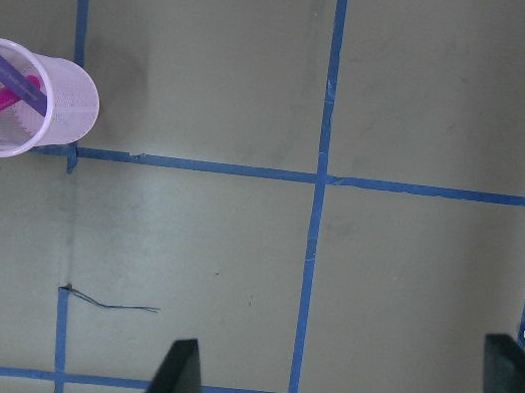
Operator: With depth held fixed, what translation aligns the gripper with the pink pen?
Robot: Left 25.8cm and up 10.2cm
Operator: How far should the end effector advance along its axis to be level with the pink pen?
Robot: Roughly 22.6cm
